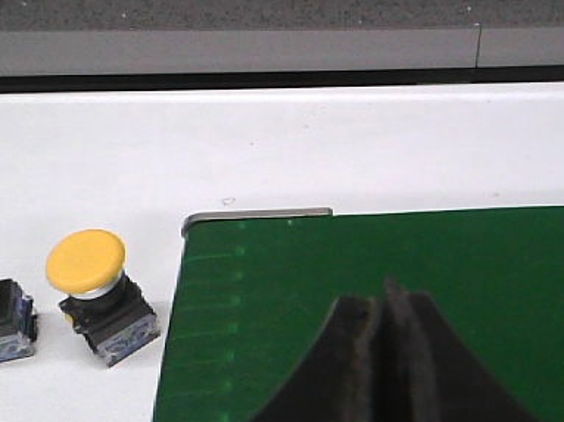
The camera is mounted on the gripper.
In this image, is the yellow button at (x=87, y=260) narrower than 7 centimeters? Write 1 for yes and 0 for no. 1
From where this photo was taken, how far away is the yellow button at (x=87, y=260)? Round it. 0.36 meters.
